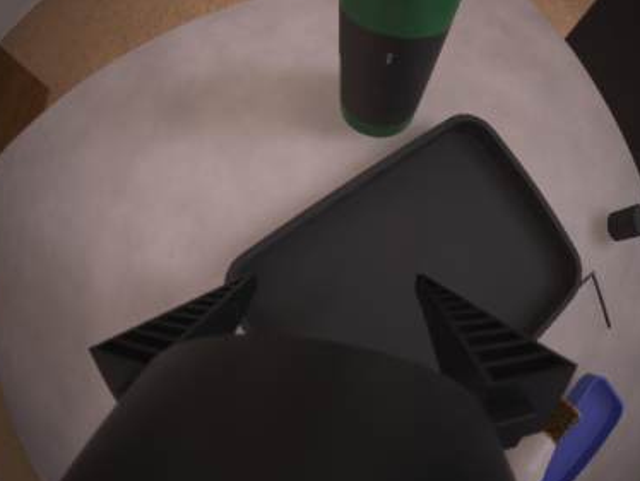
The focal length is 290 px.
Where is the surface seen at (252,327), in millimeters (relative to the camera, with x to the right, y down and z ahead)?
(-38, 48, 153)

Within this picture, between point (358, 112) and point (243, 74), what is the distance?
4.14 inches

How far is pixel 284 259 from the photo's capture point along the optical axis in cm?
17.0

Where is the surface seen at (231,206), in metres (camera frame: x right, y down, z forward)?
(-0.057, -0.021, 0.180)

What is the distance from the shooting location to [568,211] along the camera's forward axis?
16.0 cm

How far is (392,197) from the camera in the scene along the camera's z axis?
17.0 centimetres

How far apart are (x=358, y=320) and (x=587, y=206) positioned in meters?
0.200

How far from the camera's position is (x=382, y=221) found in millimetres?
168

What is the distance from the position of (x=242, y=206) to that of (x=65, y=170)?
0.203m

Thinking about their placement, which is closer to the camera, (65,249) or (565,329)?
(565,329)

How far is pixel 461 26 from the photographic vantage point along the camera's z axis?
18.8cm

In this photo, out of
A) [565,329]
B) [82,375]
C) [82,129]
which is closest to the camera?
[565,329]

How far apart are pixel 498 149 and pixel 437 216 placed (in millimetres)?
63

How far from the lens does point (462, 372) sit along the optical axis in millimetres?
64

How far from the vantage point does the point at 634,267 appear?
0.146 m

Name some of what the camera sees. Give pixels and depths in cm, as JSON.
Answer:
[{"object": "bulb", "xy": [541, 447], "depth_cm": 10.5}, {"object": "cylinder", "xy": [628, 223], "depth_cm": 12.9}, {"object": "tray", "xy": [408, 230], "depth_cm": 16.6}, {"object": "bottle", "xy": [397, 5], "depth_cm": 7.6}, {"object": "hex key", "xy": [601, 300], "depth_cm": 14.6}]

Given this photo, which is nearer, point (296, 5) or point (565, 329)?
point (565, 329)

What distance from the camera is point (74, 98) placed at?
21.6cm
